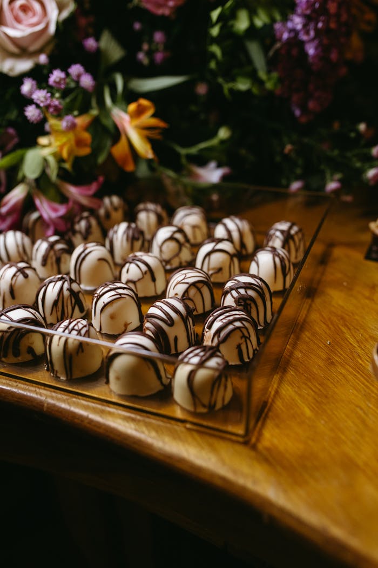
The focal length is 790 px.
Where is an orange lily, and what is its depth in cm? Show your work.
Position in the image: (135, 132)
Edges: (125, 170), (145, 99)
Apparent size = sqrt((145 - 125)^2 + (170 - 99)^2) = 74 px
Real size ≈ 5.6 cm
Depth = focal length * real size / apparent size = 790 * 5.6 / 74 = 59.8 cm
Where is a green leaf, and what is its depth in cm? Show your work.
Position in the image: (156, 83)
Edges: (128, 87), (190, 78)
Apparent size = sqrt((190 - 128)^2 + (87 - 78)^2) = 63 px
Real size ≈ 5.1 cm
Depth = focal length * real size / apparent size = 790 * 5.1 / 63 = 64.0 cm
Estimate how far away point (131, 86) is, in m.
0.652
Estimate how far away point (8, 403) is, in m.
0.482
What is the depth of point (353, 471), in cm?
42.5
